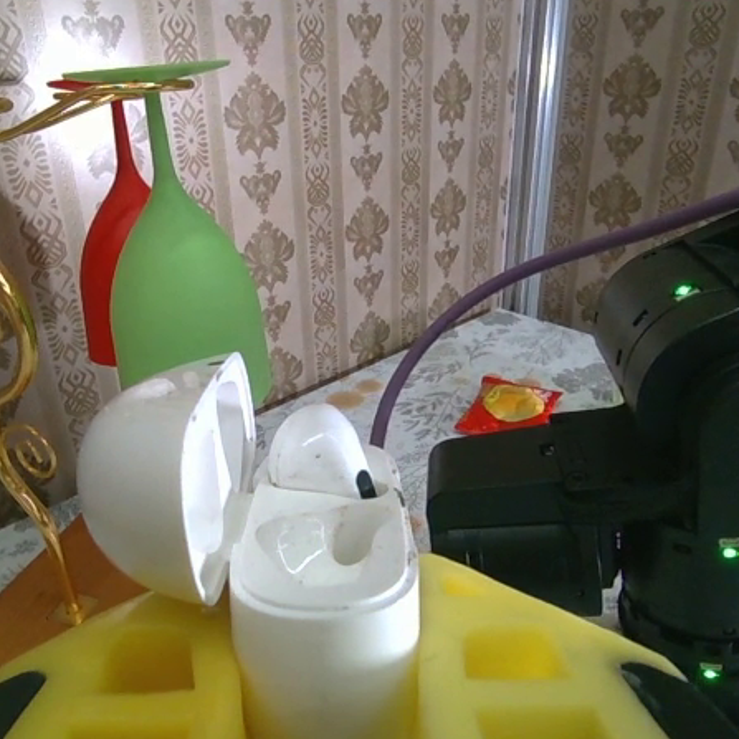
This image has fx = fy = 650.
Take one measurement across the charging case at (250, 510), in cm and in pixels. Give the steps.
Actual span ~ 4.5 cm
Edge pixels: (145, 381), (409, 704)
Span in the image = sqrt((409 - 145)**2 + (704 - 381)**2) = 417 px
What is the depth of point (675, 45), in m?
0.704
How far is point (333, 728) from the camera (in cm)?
6.2
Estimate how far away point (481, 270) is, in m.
0.902
